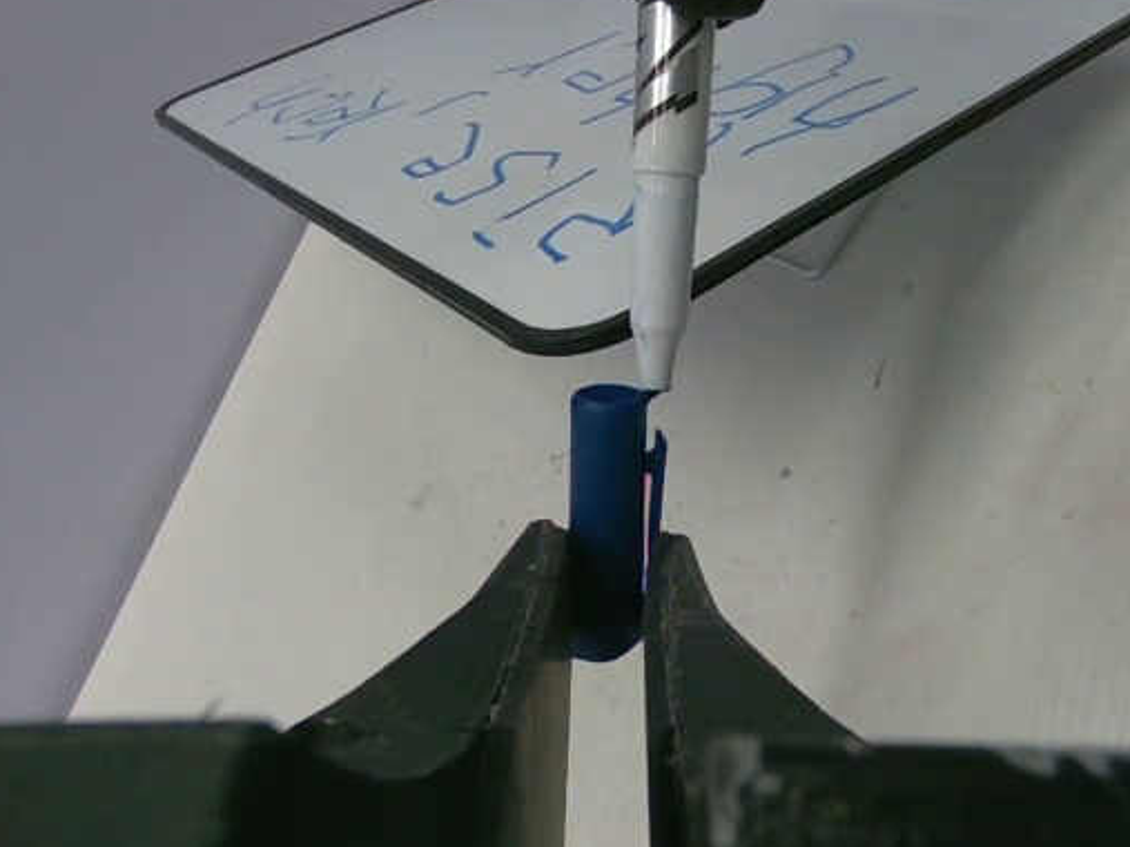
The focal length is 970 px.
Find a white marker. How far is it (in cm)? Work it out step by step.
Position in the image: (674, 39)
Opposite edges: (654, 388), (677, 14)
Size in pixels = √((677 − 654)² + (388 − 14)²) = 375 px
Physical size ≈ 4.9 cm
Distance from the camera = focal length × physical size ÷ size in pixels = 970 × 4.9 ÷ 375 = 12.7 cm
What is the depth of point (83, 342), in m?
0.640
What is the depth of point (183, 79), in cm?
66.7
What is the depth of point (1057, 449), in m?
0.346
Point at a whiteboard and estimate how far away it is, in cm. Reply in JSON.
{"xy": [431, 128], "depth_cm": 39.4}
